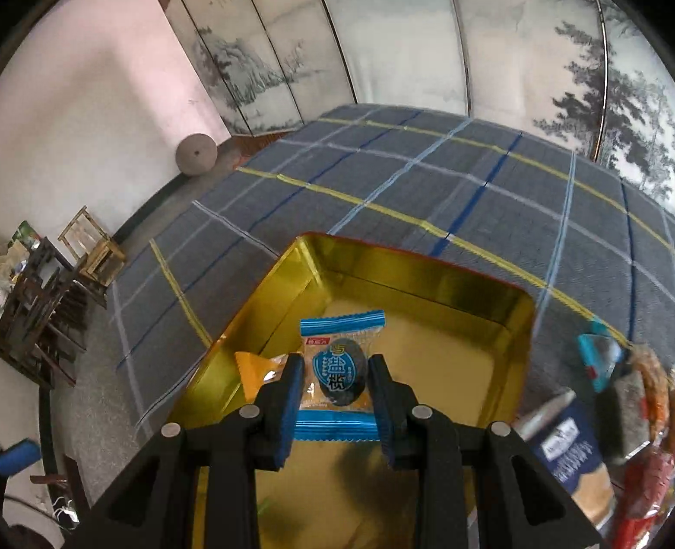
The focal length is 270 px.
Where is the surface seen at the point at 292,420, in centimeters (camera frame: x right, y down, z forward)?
(-1.5, 4.7, 7.6)

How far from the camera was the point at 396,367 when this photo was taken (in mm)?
168

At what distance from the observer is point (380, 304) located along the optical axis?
0.20 m

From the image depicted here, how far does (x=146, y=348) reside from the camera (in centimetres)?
23.8

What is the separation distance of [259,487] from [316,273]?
177 millimetres

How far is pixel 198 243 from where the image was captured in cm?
33.6

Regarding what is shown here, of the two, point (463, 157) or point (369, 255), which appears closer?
point (369, 255)

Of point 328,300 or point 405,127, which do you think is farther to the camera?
point 405,127

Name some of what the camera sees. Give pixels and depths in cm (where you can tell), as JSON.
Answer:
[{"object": "gold tin tray", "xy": [425, 268], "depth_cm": 16.6}, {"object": "small blue-edged snack packet", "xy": [339, 371], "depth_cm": 10.7}, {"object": "dark blue packet", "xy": [573, 459]}, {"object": "blue plaid tablecloth", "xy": [383, 173], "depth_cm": 32.2}, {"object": "orange snack packet", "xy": [253, 371], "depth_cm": 15.1}]

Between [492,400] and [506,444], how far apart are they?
10.1cm

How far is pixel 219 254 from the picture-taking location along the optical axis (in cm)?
30.2

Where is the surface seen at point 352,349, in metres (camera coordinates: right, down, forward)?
(0.007, 0.034, 0.116)

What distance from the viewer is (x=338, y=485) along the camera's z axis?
126 millimetres

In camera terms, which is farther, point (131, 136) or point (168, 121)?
point (168, 121)

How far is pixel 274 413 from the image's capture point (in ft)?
0.23

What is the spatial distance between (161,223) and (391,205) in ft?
8.06

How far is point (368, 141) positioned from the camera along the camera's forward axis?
0.40m

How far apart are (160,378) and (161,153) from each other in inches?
113.19
